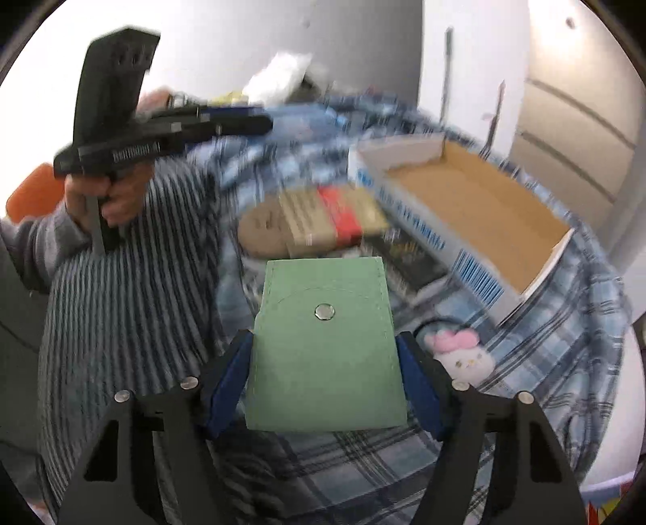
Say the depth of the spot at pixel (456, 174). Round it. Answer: Roughly 29 cm from the viewpoint.
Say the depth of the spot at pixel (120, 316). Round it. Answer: Roughly 16 cm from the viewpoint.
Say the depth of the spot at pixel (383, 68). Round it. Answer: Roughly 220 cm from the viewpoint.
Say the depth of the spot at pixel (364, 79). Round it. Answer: Roughly 228 cm from the viewpoint.
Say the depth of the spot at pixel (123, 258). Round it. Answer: Roughly 20 cm from the viewpoint.
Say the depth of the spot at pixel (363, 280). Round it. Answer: Roughly 13 cm from the viewpoint.
